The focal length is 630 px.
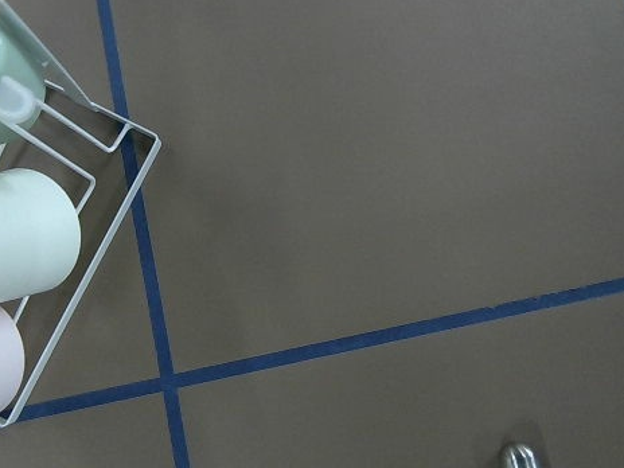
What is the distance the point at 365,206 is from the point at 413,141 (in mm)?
61

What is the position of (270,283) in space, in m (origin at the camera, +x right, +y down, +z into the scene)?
(-0.029, 0.035, 0.448)

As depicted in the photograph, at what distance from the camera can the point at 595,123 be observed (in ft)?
1.565

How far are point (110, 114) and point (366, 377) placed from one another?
0.863 feet

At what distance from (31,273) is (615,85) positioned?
0.429 m

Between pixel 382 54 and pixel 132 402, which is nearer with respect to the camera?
pixel 132 402

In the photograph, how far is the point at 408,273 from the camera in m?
0.455

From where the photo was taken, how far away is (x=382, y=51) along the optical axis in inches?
18.68

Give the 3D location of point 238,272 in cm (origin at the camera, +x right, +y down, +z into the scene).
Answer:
(-5.3, 2.7, 44.7)

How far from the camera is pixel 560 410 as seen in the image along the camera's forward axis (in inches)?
17.66

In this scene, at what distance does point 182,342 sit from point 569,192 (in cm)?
30.0

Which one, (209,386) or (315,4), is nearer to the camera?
(209,386)

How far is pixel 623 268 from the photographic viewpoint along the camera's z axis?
1.523 feet

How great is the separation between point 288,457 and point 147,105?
272mm

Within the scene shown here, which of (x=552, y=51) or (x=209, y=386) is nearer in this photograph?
(x=209, y=386)

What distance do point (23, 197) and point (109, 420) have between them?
0.596 ft

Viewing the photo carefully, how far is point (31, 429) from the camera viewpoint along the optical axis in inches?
16.72

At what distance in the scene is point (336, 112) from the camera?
466 millimetres

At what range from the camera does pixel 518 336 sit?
454mm

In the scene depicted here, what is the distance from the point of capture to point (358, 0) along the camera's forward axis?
47.8 centimetres

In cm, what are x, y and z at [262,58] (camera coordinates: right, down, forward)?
(-3.7, -13.3, 46.8)
